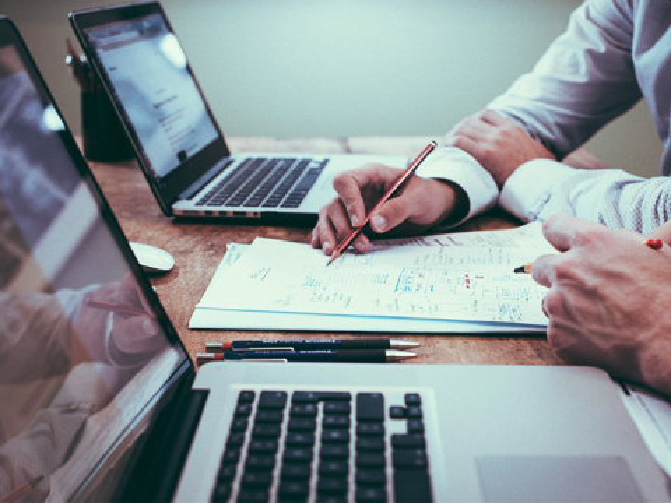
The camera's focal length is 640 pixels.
the handwritten note @ (393, 280) distance from lens: 47.1cm.
further back: the laptop keyboard @ (264, 183) or the pen @ (309, 355): The laptop keyboard.
depth at the pencil @ (643, 242): 40.7cm.
longest extent of the pen @ (309, 355): 13.5cm.
